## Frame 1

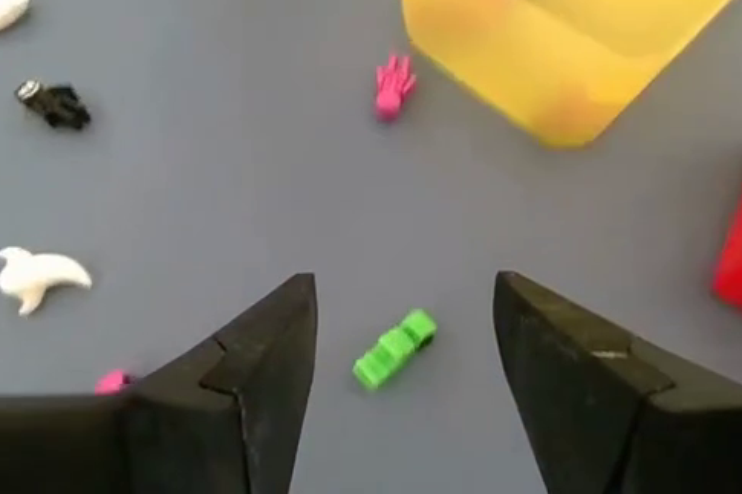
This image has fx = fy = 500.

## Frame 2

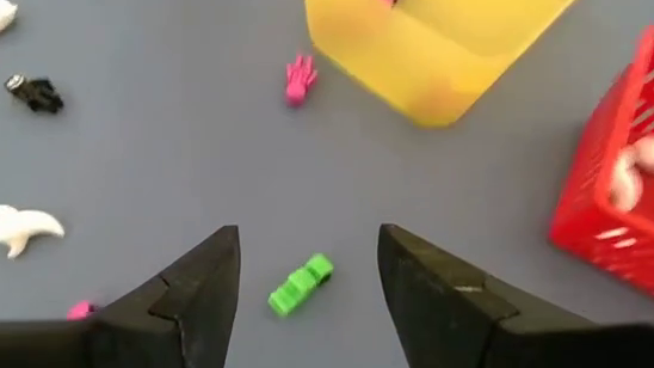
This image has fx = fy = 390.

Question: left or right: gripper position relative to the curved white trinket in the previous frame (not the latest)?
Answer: right

